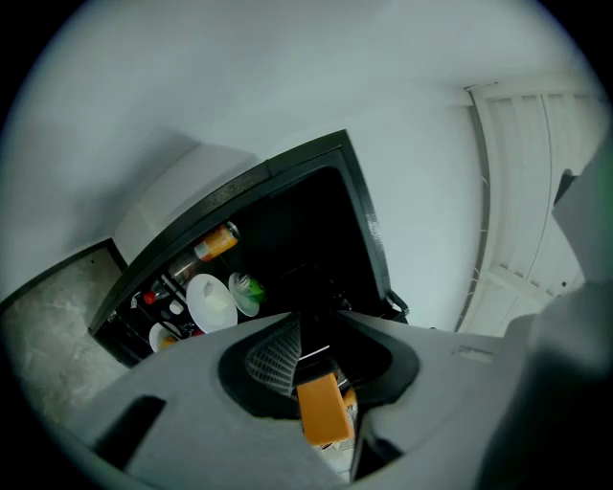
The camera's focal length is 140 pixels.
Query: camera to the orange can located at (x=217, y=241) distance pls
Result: The orange can located at (x=217, y=241) has a depth from the camera of 12.8 inches.
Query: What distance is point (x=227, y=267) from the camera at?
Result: From the viewpoint of this photo, point (x=227, y=267) is 19.0 inches away.
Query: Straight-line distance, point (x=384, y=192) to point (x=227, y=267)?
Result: The vector from point (x=384, y=192) to point (x=227, y=267) has a length of 30.1 inches.
